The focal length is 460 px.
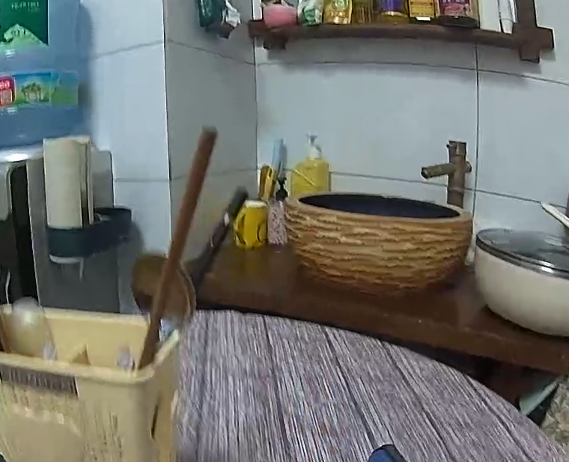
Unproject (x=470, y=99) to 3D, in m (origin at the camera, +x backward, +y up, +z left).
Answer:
(-1.035, 0.333, -0.462)

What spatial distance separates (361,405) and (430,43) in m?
0.93

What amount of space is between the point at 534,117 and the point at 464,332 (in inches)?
24.62

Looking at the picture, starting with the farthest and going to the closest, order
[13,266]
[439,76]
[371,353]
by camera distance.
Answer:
1. [439,76]
2. [13,266]
3. [371,353]

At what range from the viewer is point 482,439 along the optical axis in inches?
15.84

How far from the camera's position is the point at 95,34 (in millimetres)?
927

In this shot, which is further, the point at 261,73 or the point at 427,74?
the point at 261,73

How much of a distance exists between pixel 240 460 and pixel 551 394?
558 mm

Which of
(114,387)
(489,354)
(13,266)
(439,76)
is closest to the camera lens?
(114,387)

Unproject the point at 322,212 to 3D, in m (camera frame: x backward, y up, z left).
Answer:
(-0.791, 0.033, -0.065)

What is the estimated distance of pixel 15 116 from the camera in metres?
0.79

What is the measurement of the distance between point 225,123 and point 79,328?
894mm

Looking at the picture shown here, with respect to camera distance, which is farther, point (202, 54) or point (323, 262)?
point (202, 54)

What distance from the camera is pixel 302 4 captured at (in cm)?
106.6

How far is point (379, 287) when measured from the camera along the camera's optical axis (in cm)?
79.1

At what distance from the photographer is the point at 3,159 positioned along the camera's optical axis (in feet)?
2.60

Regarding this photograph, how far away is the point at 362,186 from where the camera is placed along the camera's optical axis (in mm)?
1181

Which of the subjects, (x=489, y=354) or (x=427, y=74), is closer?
(x=489, y=354)

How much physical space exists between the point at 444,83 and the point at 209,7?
0.57 m

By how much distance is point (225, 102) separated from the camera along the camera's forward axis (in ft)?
3.62

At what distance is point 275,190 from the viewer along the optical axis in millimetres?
1205

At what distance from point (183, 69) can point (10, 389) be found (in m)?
0.85

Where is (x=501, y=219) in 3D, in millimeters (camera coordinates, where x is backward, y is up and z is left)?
(-1053, 51, -540)
